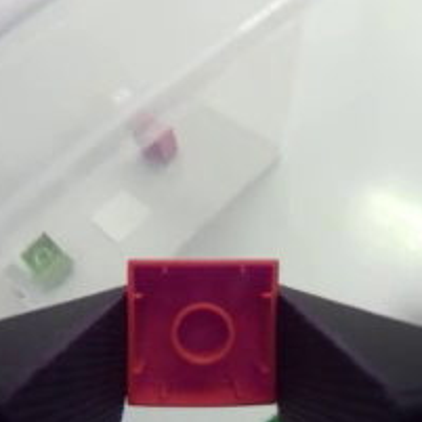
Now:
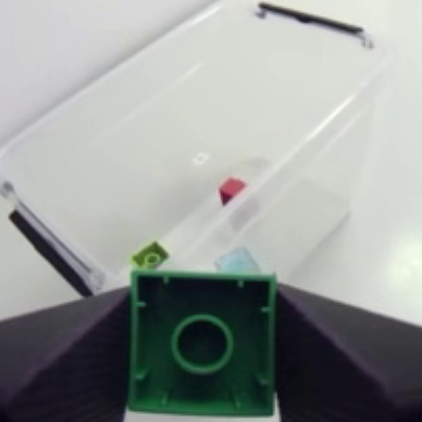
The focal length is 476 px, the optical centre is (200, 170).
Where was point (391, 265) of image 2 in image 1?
[332, 220]
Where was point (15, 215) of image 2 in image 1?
out of view
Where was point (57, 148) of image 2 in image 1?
out of view
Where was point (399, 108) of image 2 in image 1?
[352, 46]
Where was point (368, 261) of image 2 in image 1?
[296, 218]
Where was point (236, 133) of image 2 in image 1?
[158, 68]
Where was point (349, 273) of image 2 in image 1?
[272, 231]
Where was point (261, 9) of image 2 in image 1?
out of view
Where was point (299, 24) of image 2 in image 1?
out of view
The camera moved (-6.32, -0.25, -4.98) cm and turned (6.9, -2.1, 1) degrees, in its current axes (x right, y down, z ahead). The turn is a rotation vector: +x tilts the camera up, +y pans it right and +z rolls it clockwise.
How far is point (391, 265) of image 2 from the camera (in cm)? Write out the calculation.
In image 1: (332, 220)
Lens distortion: too large to triangulate
Estimated depth ≈ 40.3 cm
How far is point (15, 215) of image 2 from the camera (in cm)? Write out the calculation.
In image 1: out of view, so can't triangulate
Estimated depth ≈ 30.9 cm
